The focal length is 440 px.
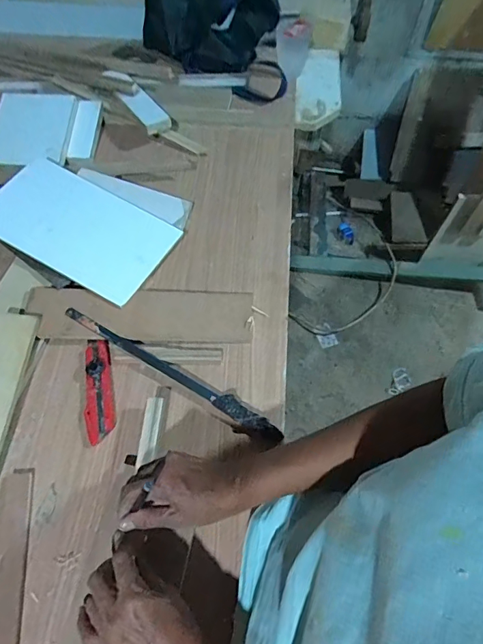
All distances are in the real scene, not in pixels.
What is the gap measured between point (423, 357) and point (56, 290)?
1.20m

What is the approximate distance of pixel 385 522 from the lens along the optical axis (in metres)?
0.25

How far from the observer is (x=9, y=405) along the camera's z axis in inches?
19.76

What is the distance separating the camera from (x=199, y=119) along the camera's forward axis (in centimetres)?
77.9

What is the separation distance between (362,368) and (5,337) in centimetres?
110.6

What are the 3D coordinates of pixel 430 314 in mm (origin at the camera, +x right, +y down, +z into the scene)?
(646, -27, 1488)

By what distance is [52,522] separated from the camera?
1.530 feet

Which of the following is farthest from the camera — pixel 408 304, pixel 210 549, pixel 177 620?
pixel 408 304

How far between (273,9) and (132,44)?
293mm

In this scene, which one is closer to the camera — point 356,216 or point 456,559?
point 456,559

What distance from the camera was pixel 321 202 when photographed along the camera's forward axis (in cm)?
169.8

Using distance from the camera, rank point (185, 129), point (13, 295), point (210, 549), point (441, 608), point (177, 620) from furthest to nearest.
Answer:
1. point (185, 129)
2. point (13, 295)
3. point (210, 549)
4. point (177, 620)
5. point (441, 608)

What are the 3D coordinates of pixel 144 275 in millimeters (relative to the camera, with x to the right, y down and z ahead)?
(-134, -65, 605)

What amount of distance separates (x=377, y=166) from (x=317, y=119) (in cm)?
93.2

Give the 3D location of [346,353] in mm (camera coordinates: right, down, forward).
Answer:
(340, 103, 1414)

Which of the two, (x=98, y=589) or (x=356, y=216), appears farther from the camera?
(x=356, y=216)

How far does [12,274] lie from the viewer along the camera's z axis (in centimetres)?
59.8

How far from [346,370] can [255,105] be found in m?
0.86

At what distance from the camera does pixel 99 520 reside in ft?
1.52

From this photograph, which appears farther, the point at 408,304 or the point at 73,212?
the point at 408,304

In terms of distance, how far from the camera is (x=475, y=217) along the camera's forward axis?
1.31 meters

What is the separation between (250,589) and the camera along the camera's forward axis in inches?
16.22

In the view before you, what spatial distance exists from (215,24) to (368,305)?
0.98 m
